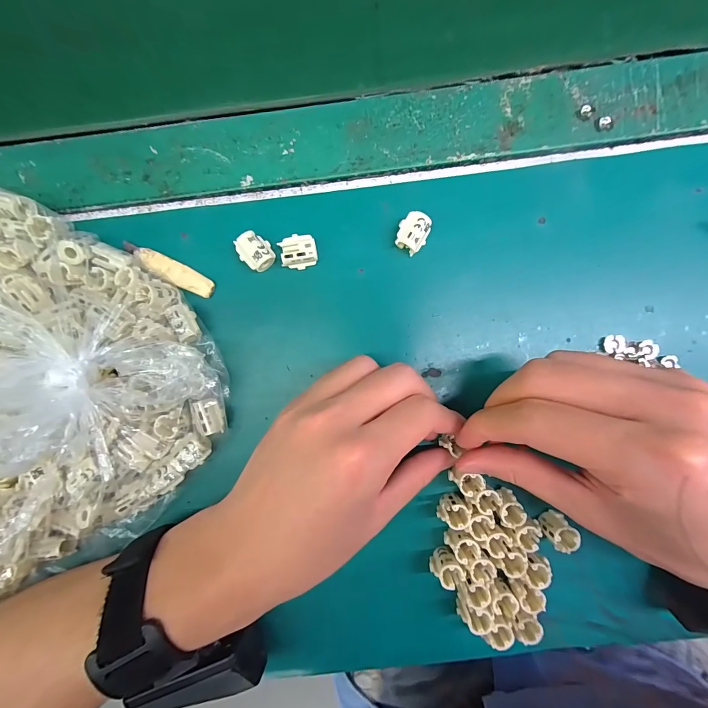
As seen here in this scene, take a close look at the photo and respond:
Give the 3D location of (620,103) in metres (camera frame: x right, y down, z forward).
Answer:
(0.167, -0.157, 0.219)

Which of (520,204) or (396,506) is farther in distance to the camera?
(520,204)

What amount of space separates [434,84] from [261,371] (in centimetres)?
21.7

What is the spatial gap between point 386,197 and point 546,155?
0.106 m

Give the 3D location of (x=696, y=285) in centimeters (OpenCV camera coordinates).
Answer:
(21.6, -4.3, 22.1)

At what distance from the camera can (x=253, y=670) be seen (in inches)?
7.60

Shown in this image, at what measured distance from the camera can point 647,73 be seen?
219 millimetres

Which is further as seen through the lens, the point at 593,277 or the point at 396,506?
the point at 593,277

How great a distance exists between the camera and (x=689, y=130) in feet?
0.717

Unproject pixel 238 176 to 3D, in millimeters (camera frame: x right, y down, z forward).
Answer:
(-75, -114, 226)

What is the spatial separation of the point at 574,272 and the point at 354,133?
0.166 metres

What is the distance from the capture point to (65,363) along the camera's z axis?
17.9 cm

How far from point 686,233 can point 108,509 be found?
0.395 metres

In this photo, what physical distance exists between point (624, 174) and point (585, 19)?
0.107 metres

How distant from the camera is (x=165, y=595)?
0.170 m

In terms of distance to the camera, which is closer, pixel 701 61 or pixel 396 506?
pixel 396 506

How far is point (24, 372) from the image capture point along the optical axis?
0.171 metres

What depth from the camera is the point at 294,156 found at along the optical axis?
22.5 centimetres

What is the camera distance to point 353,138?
0.736 feet

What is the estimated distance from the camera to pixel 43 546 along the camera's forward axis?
0.674 ft

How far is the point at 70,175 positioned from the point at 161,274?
0.091 meters
